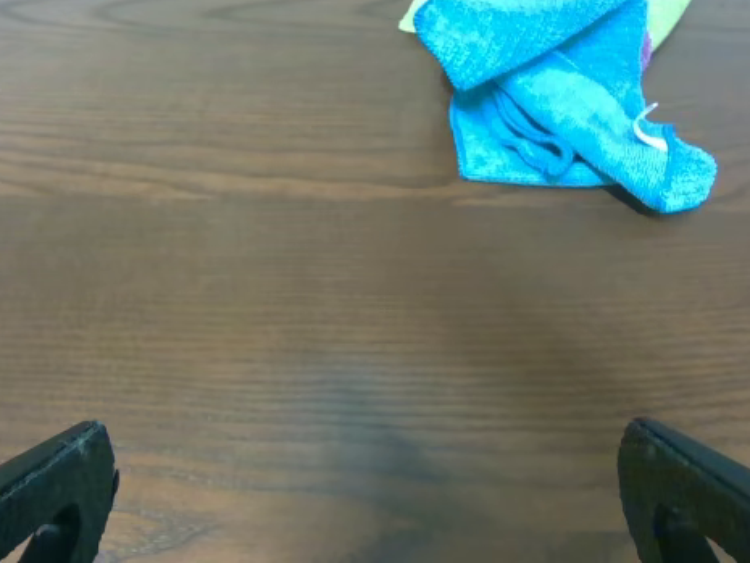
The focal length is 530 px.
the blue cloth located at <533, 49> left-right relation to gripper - Right.
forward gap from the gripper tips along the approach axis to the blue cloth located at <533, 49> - 27.8 centimetres.
